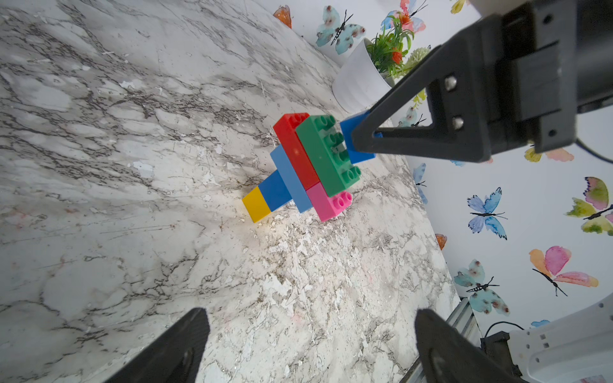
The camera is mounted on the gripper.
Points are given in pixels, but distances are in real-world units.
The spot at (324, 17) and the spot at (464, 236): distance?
28.7 inches

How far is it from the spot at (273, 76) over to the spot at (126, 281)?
14.0 inches

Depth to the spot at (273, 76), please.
15.4 inches

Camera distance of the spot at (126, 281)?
6.6 inches

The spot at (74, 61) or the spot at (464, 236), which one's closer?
the spot at (74, 61)

